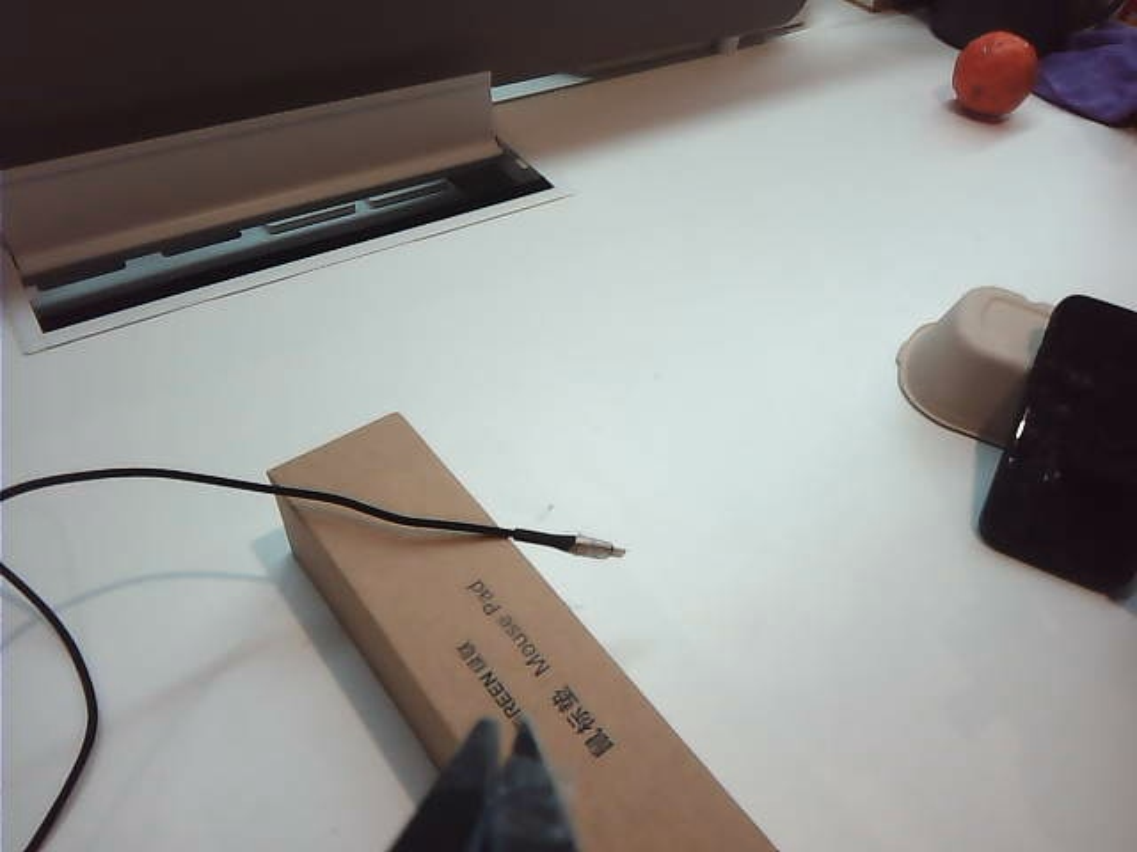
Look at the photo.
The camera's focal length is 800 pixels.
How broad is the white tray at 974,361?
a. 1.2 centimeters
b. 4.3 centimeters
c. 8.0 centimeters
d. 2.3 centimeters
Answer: c
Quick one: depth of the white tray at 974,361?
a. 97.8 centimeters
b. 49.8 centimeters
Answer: b
